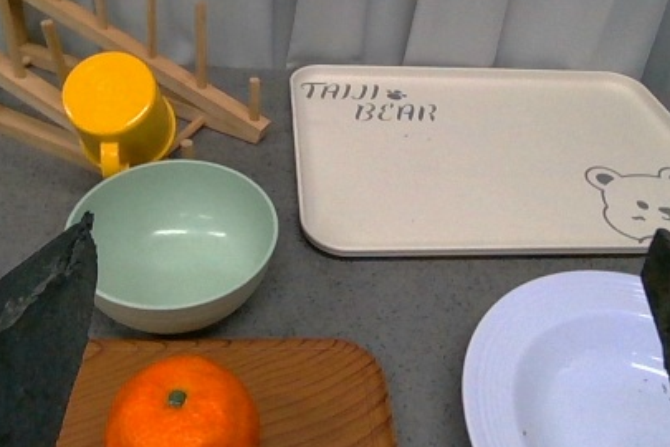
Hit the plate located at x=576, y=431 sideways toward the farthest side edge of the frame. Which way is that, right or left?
Left.
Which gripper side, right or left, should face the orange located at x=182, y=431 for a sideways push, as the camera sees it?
Left.
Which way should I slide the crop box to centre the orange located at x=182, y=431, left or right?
Left.
